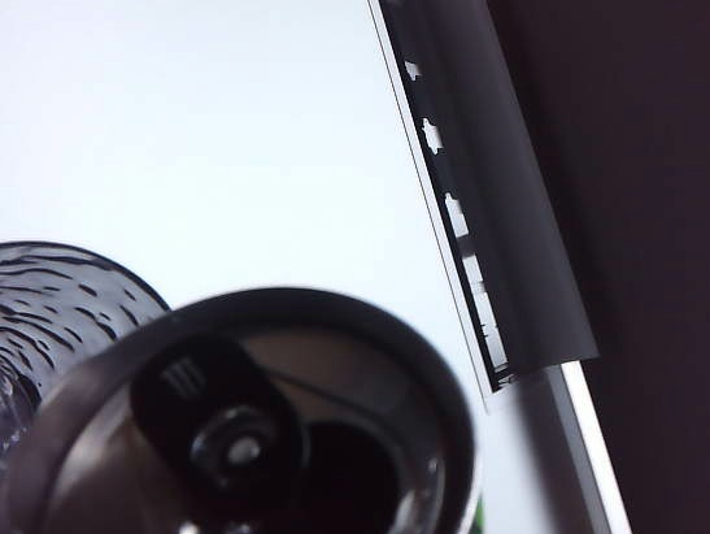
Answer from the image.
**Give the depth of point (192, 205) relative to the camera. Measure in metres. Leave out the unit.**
0.289

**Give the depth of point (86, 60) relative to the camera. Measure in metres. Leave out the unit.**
0.266

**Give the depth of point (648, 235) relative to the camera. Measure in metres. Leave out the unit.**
0.484

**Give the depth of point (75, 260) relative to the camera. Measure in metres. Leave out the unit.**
0.137

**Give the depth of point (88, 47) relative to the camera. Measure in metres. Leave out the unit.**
0.269

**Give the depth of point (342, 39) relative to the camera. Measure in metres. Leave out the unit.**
0.438

